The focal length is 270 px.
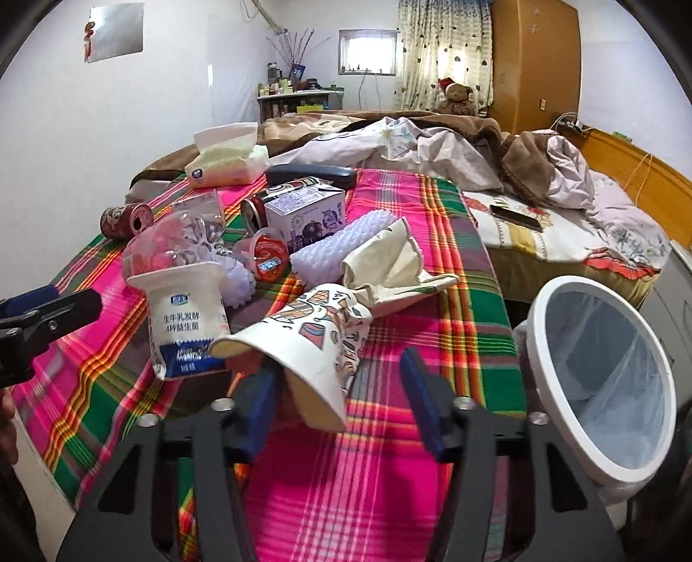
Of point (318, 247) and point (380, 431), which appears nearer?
point (380, 431)

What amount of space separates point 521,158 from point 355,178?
694 millimetres

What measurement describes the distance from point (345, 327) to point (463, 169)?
74.0 centimetres

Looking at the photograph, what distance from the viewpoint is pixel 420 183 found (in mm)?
395

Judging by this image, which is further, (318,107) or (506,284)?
(318,107)

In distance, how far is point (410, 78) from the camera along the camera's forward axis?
180.5 cm

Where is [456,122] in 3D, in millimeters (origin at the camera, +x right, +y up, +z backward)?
(384, 541, -691)

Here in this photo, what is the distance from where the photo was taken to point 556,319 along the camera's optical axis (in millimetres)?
227

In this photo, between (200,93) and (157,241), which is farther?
(200,93)

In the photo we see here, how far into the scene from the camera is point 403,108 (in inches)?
79.05

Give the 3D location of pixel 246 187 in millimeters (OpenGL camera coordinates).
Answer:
(-150, 163, -394)

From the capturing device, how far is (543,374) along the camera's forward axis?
5.37 inches

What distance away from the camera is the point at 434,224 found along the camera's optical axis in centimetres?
29.5

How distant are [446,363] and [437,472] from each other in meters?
0.072

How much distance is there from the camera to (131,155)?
0.975 m

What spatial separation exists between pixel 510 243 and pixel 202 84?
6.541ft

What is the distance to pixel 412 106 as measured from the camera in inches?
78.44

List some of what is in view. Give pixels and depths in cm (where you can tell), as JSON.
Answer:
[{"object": "white bin", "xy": [606, 381]}, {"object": "crushed patterned paper cup", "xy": [303, 346], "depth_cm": 10.9}, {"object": "white yogurt pouch", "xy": [186, 320], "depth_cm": 12.3}, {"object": "phone", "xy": [515, 216], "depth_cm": 57.4}, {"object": "foam roll", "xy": [342, 246], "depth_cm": 19.8}, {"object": "crumpled wrapper", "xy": [389, 259], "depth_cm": 19.2}]
